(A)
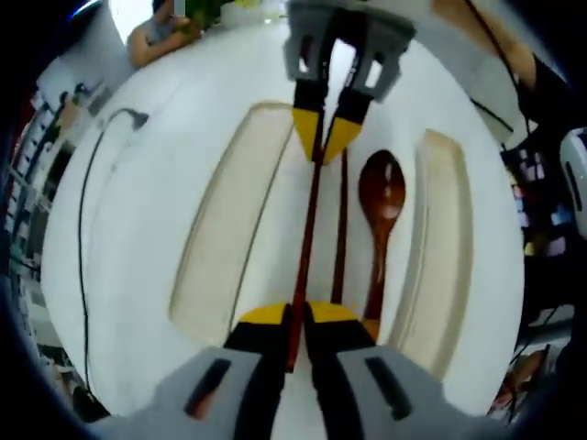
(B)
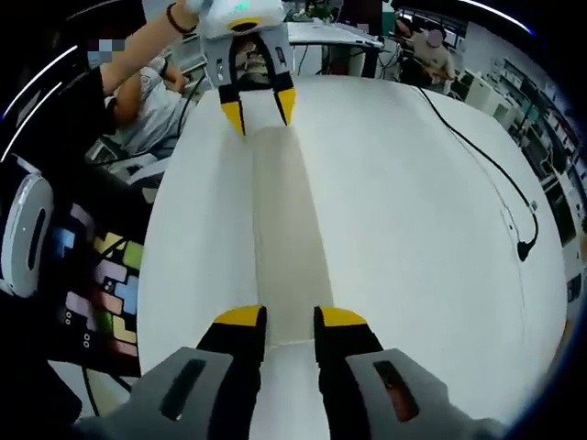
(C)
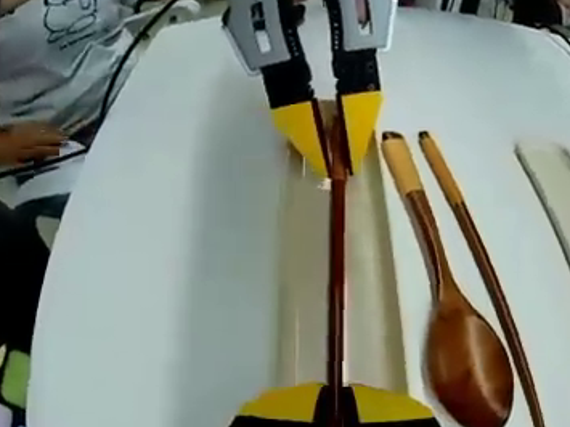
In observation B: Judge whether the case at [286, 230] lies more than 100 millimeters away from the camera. Yes
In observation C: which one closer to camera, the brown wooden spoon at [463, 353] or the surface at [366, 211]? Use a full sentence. Checking the brown wooden spoon at [463, 353] against the surface at [366, 211], the one with less depth is the brown wooden spoon at [463, 353].
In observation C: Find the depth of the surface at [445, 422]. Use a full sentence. The surface at [445, 422] is at a depth of 113 millimeters.
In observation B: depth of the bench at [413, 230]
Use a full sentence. Seen from the camera, the bench at [413, 230] lies at a depth of 187 millimeters.
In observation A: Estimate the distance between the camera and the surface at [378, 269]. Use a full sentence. Along the camera's viewing axis, the surface at [378, 269] is 120 millimeters out.
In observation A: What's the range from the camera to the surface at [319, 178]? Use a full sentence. From where the picture was taken, the surface at [319, 178] is about 153 millimeters away.
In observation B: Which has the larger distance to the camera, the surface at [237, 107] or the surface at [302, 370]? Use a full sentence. Of the two, the surface at [237, 107] and the surface at [302, 370], the farther is the surface at [237, 107].
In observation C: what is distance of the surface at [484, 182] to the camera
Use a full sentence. The camera sees the surface at [484, 182] at a depth of 191 millimeters.
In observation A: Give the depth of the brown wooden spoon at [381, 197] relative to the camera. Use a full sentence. Measured from the camera, the brown wooden spoon at [381, 197] is 129 millimeters away.
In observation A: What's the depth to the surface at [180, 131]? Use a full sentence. The scene depth at the surface at [180, 131] is 194 millimeters.
